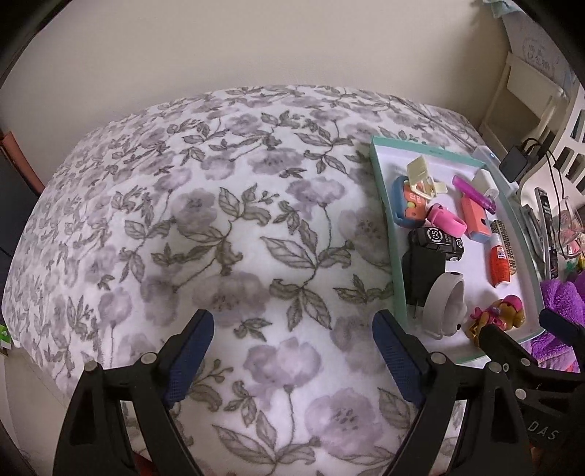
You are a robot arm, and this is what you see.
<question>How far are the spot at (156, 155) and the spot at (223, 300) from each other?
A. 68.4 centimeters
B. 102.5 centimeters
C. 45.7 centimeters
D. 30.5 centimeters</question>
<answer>D</answer>
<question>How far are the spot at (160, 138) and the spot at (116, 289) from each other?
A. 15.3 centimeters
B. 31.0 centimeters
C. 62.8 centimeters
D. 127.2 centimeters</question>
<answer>B</answer>
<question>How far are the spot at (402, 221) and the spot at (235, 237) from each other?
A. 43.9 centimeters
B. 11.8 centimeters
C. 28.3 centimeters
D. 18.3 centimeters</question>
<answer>D</answer>
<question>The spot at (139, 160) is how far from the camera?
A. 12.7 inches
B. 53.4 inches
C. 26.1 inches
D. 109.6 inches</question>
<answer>A</answer>
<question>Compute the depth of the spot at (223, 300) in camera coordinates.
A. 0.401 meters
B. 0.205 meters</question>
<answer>B</answer>
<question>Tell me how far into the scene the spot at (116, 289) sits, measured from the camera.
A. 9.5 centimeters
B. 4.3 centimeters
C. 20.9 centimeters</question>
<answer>C</answer>
